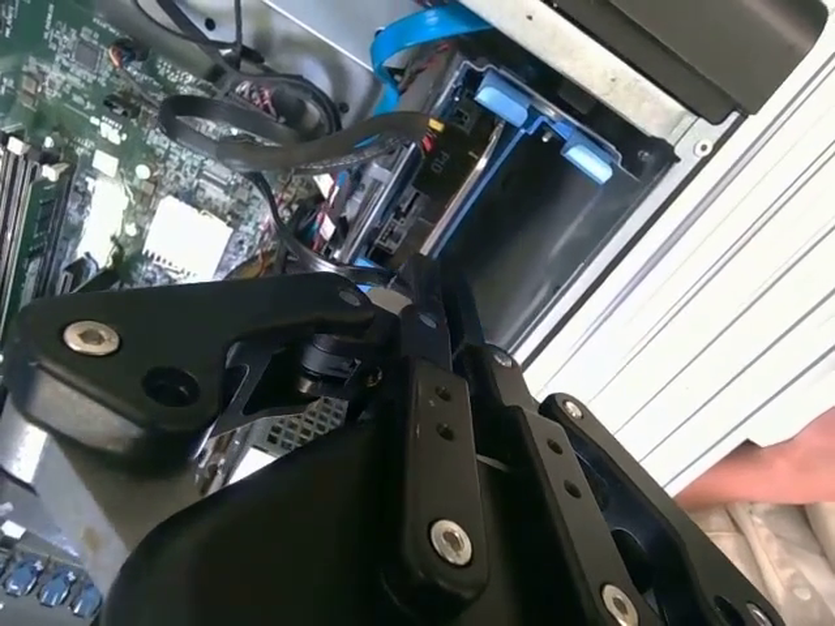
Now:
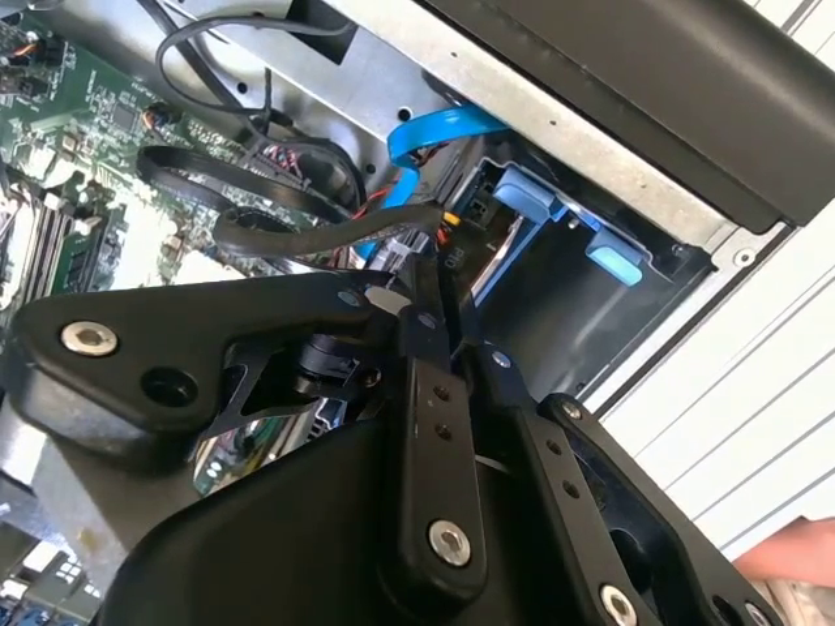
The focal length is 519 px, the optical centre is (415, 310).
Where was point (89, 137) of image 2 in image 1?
[50, 77]
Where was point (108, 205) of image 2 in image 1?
[75, 150]
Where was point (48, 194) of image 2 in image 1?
[11, 139]
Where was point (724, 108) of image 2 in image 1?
[685, 0]
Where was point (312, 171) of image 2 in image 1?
[286, 109]
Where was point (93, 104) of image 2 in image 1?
[52, 42]
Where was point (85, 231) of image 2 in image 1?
[53, 177]
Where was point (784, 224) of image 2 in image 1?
[738, 114]
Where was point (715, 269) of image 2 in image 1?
[677, 160]
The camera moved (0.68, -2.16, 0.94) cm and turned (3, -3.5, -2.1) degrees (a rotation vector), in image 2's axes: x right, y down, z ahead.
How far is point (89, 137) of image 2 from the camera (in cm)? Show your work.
In image 1: (50, 77)
Lens distortion: small
With the camera's turn undone = (50, 77) rotated by (-3, 3.5, 2.1) degrees = (110, 105)
Shift in y = 105 − 137 = -32 px
Pixels from centre = 105 − 310 = -205 px
Depth = (focal length × move down − pixels from centre × move ahead) / shift = (519 × (-2.16) − (-205) × 0.94) / (-32) = (-1121.04 − (-192.7)) / (-32) = -928.34 / (-32) = 29.0 cm
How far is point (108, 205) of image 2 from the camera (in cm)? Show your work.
In image 1: (75, 150)
Lens distortion: small
With the camera's turn undone = (75, 150) rotated by (-3, 3.5, 2.1) degrees = (128, 173)
Shift in y = 173 − 205 = -32 px
Pixels from centre = 173 − 310 = -137 px
Depth = (focal length × move down − pixels from centre × move ahead) / shift = (519 × (-2.16) − (-137) × 0.94) / (-32) = (-1121.04 − (-128.78)) / (-32) = -992.26 / (-32) = 31.0 cm
